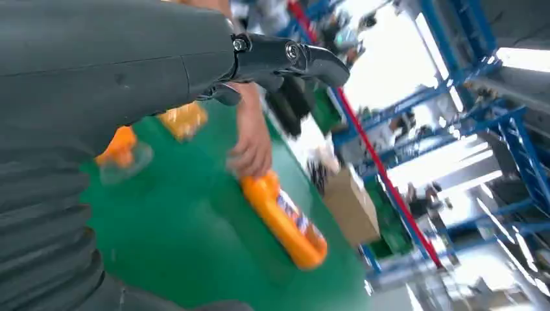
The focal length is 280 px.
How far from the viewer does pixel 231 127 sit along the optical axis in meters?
0.605

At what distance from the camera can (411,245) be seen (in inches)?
93.23

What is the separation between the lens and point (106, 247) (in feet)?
0.910

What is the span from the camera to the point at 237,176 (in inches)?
20.80

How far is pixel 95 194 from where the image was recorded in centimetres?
29.1

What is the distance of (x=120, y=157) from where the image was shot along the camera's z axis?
336 millimetres
